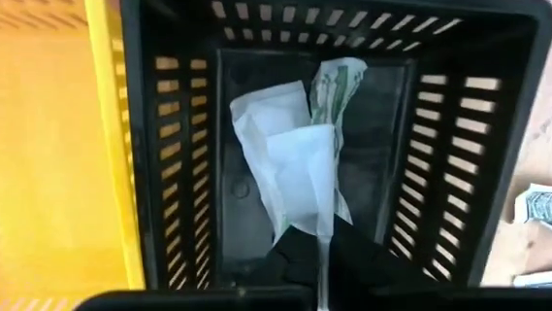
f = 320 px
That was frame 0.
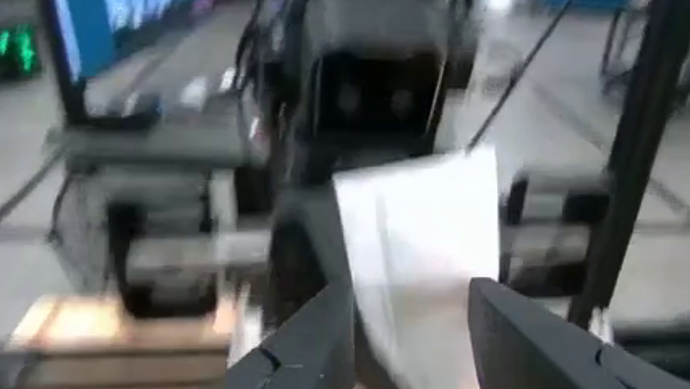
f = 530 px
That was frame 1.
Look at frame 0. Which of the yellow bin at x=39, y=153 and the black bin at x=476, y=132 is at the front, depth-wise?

the black bin

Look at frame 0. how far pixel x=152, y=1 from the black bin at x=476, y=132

approx. 10.3 centimeters

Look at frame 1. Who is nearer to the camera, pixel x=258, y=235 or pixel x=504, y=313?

pixel x=504, y=313

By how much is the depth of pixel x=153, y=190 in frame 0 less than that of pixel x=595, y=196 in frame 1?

11.4 centimeters

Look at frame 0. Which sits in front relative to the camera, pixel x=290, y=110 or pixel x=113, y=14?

pixel x=113, y=14

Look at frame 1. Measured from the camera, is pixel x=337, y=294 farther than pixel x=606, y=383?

yes

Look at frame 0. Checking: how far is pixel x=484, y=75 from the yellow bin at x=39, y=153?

approx. 17.7 centimeters

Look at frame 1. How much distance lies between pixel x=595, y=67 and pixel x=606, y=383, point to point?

approx. 558.0 centimeters

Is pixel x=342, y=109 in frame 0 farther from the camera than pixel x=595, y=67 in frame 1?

no

